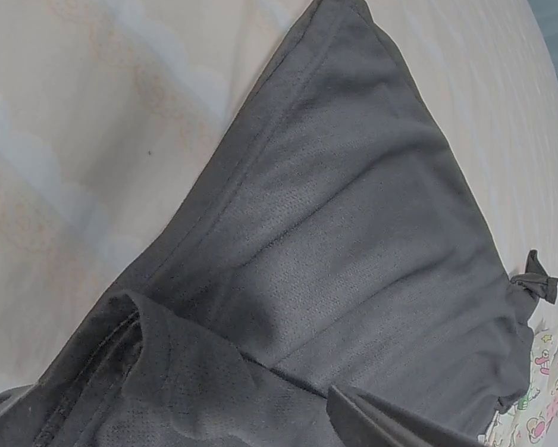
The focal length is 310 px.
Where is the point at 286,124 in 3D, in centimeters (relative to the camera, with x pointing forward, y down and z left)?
(14.1, -4.5, -0.5)

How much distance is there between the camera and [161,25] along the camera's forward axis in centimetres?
12.0

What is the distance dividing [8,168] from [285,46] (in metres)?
0.138

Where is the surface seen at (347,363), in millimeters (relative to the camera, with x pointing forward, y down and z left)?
(173, 79, -42)

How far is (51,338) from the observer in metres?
0.092

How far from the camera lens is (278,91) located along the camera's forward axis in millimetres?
140

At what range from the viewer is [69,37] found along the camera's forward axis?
0.096m

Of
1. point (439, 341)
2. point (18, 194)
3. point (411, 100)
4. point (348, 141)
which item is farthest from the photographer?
point (439, 341)

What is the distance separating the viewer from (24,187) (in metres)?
0.087

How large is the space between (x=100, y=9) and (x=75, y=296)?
123mm

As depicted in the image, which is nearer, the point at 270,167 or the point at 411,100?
the point at 270,167

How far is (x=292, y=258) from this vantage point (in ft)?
0.468

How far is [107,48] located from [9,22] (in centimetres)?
4.4

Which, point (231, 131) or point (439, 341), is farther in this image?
point (439, 341)

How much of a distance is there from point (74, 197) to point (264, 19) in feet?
0.437

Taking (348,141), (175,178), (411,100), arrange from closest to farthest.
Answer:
1. (175,178)
2. (348,141)
3. (411,100)

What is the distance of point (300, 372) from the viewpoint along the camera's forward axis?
154 mm

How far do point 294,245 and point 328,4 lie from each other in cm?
13.6

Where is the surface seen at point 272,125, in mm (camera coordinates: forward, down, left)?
(136, -43, 2)

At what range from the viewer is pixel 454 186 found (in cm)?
24.5

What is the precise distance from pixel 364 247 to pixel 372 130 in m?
0.064

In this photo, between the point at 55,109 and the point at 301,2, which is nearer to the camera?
the point at 55,109

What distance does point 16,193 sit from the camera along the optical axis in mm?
85
